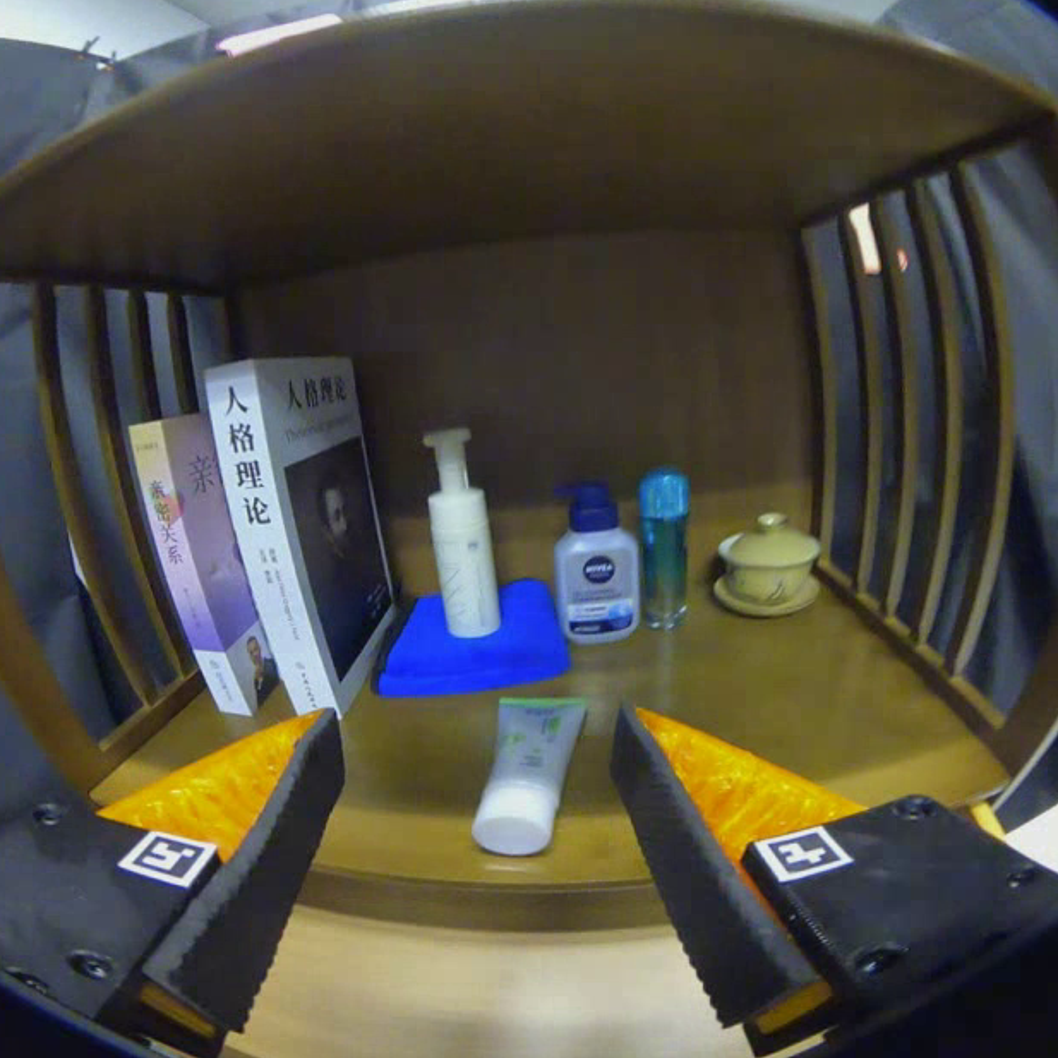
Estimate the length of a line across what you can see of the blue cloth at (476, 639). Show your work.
Real size ≈ 12.8 cm
Edge pixels: (389, 654), (560, 625)
Apparent size = sqrt((560 - 389)^2 + (654 - 625)^2) = 173 px
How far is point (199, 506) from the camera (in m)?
0.33
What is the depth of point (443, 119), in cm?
19.6
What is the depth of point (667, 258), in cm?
43.2
